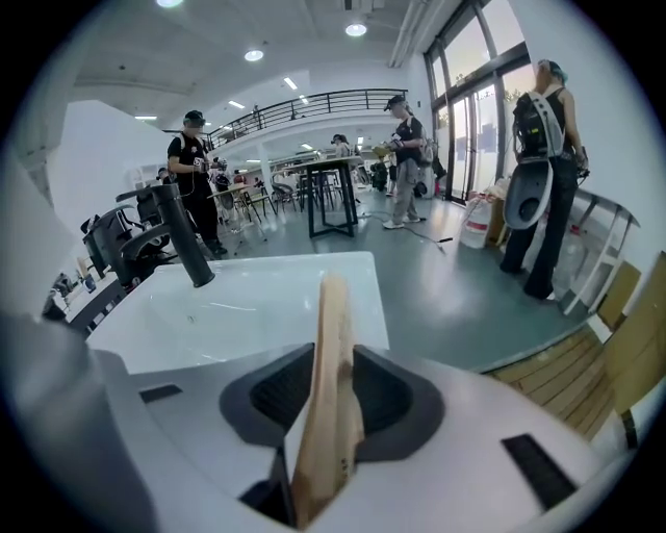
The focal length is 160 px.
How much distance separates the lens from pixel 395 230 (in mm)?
1675

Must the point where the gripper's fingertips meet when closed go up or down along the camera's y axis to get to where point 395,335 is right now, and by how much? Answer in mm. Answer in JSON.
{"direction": "down", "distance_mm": 262}

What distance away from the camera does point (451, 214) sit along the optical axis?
2.088 meters

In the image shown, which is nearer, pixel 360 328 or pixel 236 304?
pixel 360 328

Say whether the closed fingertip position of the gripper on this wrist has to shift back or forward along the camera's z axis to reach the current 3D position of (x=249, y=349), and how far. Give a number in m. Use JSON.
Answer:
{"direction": "forward", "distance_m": 0.034}

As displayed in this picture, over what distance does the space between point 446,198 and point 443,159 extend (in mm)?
991

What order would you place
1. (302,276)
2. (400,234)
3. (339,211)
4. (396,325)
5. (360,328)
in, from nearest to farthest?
(360,328) → (302,276) → (396,325) → (400,234) → (339,211)

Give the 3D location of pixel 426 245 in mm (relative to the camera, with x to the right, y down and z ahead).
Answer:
(842, -192, 1333)

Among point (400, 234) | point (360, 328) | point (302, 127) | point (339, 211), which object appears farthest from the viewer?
point (302, 127)

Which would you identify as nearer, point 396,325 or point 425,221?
point 396,325

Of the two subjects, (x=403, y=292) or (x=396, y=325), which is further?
(x=403, y=292)

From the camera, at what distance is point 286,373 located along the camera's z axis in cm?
7.3

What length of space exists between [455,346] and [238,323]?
0.788m

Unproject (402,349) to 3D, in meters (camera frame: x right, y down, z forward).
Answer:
(0.281, 0.351, 0.586)

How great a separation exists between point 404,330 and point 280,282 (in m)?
0.656

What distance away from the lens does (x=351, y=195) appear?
1567mm

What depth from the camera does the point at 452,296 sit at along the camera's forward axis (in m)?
0.787

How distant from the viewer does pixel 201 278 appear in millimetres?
231

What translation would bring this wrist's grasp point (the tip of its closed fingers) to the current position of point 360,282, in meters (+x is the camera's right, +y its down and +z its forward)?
(0.040, -0.031, 0.094)

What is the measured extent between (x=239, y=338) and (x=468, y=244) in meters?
1.799

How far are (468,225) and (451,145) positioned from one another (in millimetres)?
3060

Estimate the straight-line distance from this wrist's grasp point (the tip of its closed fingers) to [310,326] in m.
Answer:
0.052

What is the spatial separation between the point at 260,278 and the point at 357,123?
5.911 meters

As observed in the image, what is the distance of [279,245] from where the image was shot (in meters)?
1.635

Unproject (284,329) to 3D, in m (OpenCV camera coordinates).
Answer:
(-0.054, 0.068, 0.156)

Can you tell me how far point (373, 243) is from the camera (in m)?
1.445

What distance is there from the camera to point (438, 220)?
190.2cm
